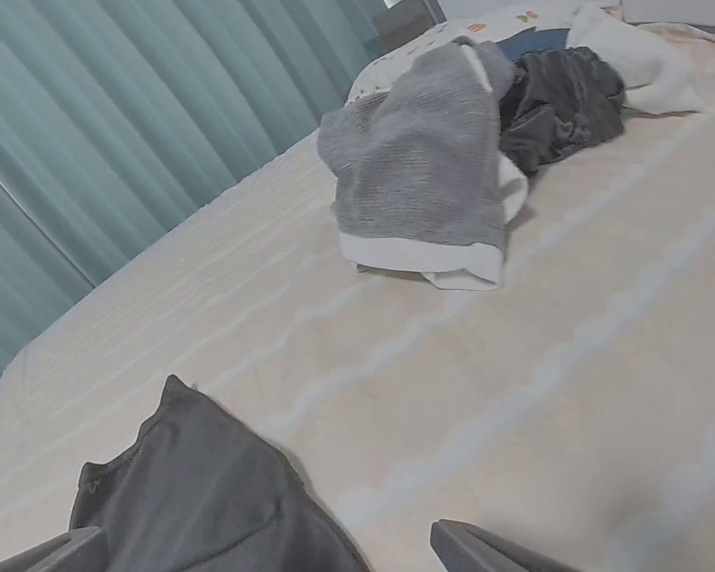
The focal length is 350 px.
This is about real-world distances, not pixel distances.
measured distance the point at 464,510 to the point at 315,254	28.4 cm
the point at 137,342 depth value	40.8 cm
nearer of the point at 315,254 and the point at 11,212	the point at 315,254
